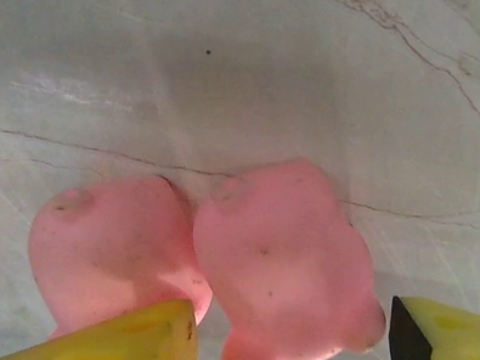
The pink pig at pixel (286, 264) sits 13 mm from the gripper's fingertips.
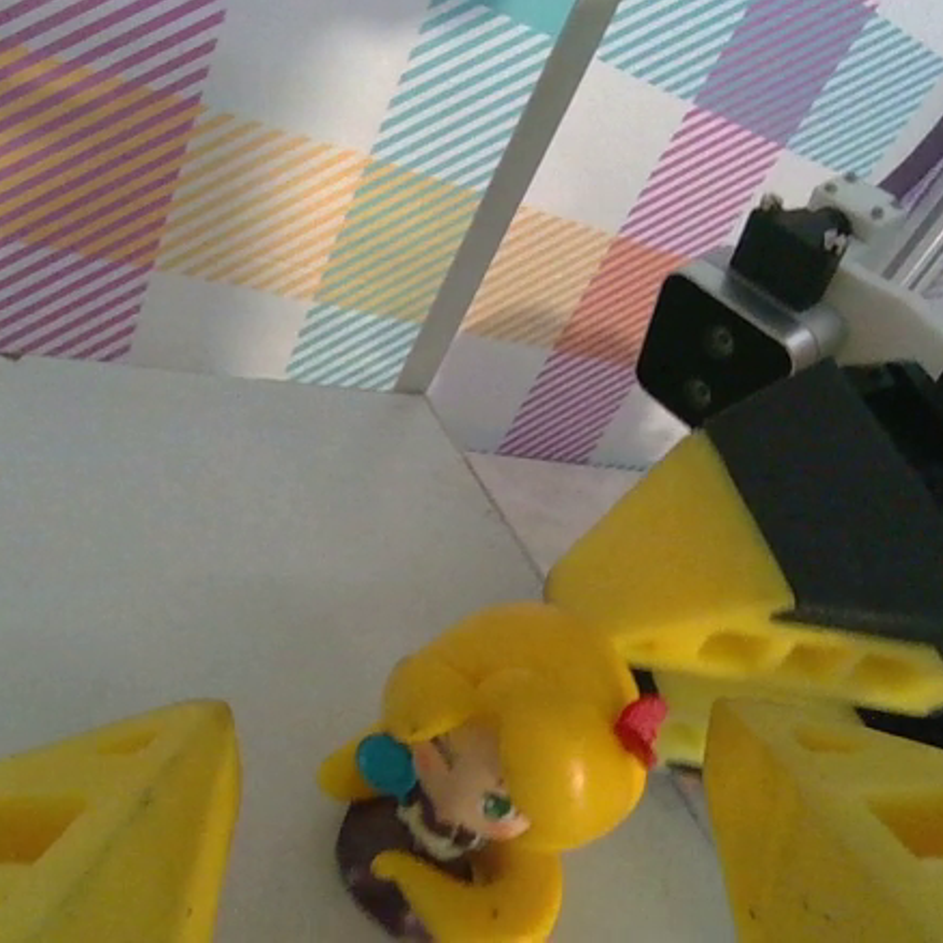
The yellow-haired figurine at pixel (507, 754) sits 14 mm from the gripper's fingertips.
